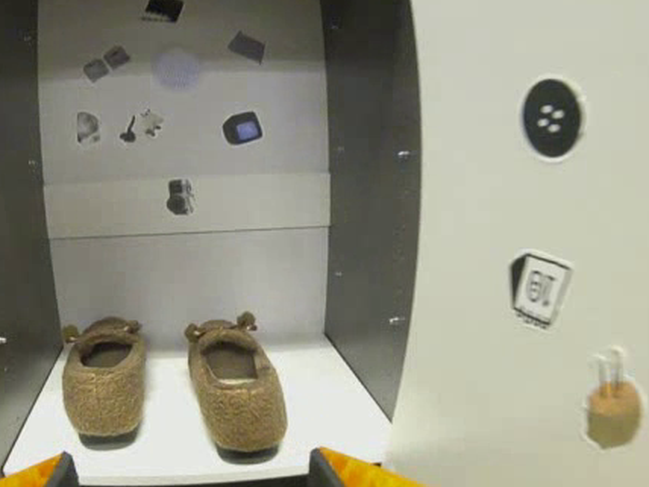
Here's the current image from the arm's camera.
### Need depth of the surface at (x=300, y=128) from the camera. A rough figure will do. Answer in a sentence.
Relative to the camera, the surface at (x=300, y=128) sits at a depth of 57 cm.

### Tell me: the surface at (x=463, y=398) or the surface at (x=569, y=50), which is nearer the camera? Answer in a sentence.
In this photo, of the surface at (x=463, y=398) and the surface at (x=569, y=50), the one closer to the camera is the surface at (x=569, y=50).

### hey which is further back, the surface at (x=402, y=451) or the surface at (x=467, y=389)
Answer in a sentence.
Seen from the camera, of the surface at (x=402, y=451) and the surface at (x=467, y=389) the further one is the surface at (x=402, y=451).

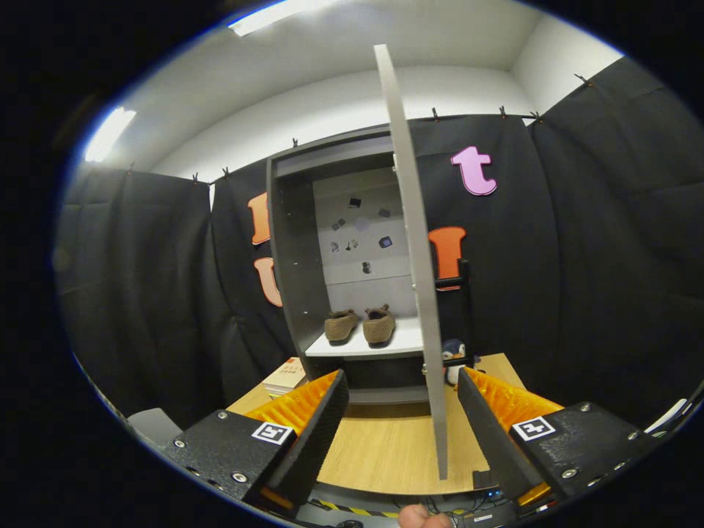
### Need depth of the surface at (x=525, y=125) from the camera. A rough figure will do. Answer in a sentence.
Relative to the camera, the surface at (x=525, y=125) sits at a depth of 66 cm.

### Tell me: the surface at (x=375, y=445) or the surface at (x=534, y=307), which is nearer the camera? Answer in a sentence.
In this photo, of the surface at (x=375, y=445) and the surface at (x=534, y=307), the one closer to the camera is the surface at (x=375, y=445).

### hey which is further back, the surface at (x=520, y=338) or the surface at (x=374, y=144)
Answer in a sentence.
Seen from the camera, of the surface at (x=520, y=338) and the surface at (x=374, y=144) the further one is the surface at (x=520, y=338).

